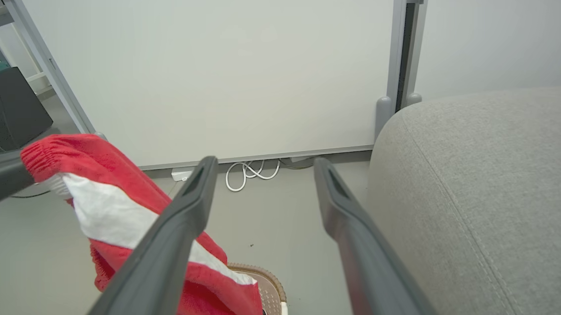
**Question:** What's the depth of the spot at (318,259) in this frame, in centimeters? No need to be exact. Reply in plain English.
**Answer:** The camera sees the spot at (318,259) at a depth of 58 centimeters.

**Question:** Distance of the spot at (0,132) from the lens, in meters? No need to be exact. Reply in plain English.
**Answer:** Measured from the camera, the spot at (0,132) is 1.24 meters away.

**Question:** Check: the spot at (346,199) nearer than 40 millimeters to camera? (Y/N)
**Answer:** N

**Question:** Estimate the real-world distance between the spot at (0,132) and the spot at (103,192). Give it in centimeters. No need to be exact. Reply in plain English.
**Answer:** Going straight from the spot at (0,132) to the spot at (103,192) covers 188 centimeters.

